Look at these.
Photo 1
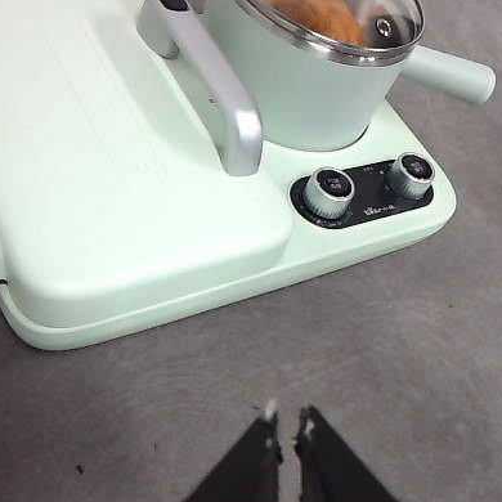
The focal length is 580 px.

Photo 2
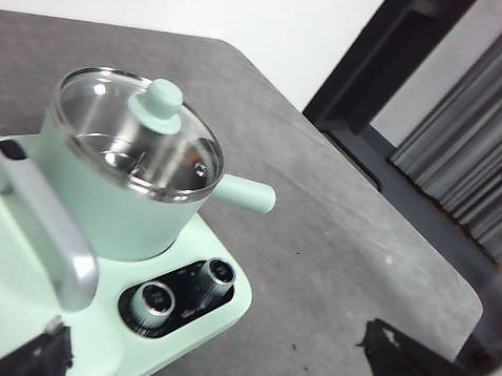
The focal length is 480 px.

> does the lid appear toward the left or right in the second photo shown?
Left.
